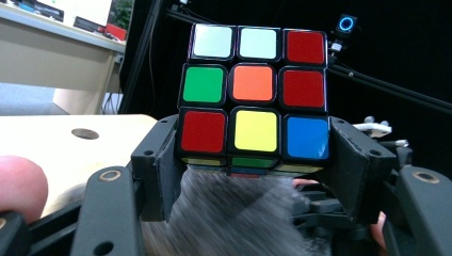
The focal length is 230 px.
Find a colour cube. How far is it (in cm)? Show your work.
Location: (253, 129)
Edge pixels: (179, 98), (326, 105)
Apparent span = sqrt((326 - 179)^2 + (105 - 98)^2) = 147 px
Physical span ≈ 5.5 cm
Distance = focal length * physical span / apparent span = 230 * 5.5 / 147 = 8.6 cm
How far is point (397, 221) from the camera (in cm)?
6.3
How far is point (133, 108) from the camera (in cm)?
154.7
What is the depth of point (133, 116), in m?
0.64
